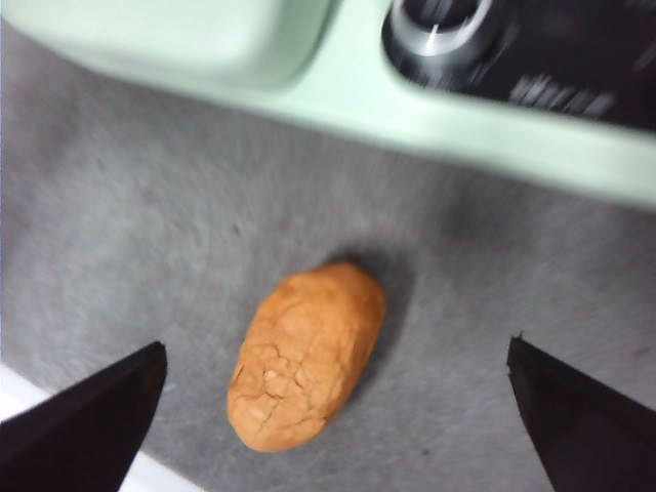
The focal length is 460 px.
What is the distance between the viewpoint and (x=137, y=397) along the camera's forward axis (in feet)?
0.354

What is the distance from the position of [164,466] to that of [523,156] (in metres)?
0.249

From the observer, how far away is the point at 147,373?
0.112m

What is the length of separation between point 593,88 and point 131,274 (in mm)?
255

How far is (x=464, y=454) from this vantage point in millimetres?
207

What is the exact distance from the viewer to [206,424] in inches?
10.10

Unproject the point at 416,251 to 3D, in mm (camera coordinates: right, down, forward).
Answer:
(39, 3, 222)

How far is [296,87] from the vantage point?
187 millimetres

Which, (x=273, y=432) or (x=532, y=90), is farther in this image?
(x=273, y=432)

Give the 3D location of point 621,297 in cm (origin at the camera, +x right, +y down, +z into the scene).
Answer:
(11.7, 2.2, 19.0)

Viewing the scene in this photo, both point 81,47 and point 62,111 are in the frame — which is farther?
point 62,111

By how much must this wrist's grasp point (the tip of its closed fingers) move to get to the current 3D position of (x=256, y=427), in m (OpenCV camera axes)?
(-0.033, 0.045, 0.065)

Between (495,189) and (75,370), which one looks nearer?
(495,189)

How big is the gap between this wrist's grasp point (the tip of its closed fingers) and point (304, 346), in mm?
69

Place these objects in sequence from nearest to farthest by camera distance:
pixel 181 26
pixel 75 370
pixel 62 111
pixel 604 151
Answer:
pixel 604 151 → pixel 181 26 → pixel 75 370 → pixel 62 111

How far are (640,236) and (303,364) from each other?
14.7cm

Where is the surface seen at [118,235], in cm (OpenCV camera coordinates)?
(-13.5, -0.6, 28.8)

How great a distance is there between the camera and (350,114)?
17.9 centimetres

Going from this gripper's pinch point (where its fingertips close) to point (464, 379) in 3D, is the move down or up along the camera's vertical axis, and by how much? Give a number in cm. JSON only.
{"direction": "down", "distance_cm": 3.2}

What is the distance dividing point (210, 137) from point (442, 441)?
20.2 centimetres

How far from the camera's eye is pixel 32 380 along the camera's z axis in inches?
12.05

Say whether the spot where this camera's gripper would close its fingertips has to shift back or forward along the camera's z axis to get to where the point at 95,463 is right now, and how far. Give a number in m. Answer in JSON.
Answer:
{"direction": "back", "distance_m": 0.030}

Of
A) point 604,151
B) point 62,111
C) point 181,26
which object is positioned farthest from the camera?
point 62,111

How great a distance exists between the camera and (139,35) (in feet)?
0.590

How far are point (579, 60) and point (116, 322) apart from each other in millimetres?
273

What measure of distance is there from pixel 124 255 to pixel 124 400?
203 mm

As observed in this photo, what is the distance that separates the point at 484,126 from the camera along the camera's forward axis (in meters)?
0.161
